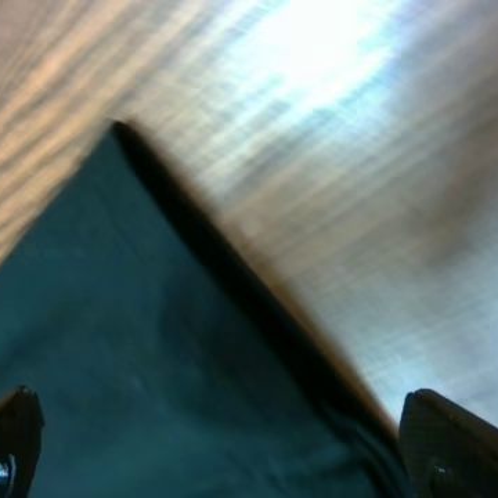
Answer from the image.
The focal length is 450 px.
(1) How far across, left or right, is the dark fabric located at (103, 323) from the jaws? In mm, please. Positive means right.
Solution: -47
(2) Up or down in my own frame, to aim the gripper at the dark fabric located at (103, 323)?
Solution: down
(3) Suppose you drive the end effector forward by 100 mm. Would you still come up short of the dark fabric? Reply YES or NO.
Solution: NO
